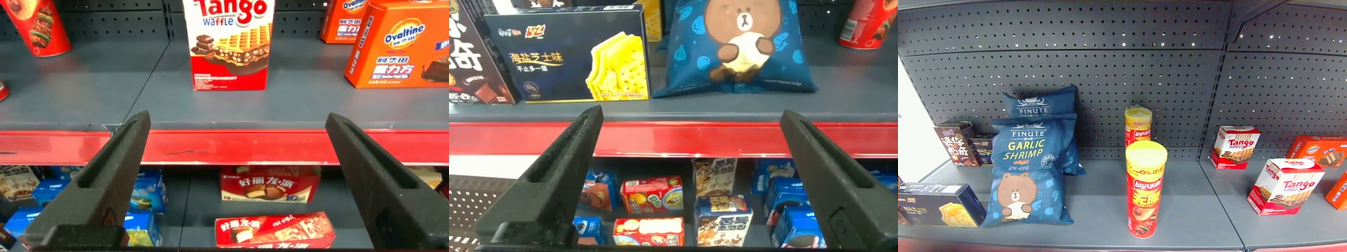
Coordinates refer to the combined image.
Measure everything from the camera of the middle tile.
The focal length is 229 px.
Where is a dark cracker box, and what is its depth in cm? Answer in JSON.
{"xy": [568, 57], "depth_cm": 26.8}
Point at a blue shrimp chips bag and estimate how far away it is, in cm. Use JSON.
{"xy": [740, 45], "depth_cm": 25.8}
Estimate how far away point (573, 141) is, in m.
0.097
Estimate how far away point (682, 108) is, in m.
0.281
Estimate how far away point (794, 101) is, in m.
0.287
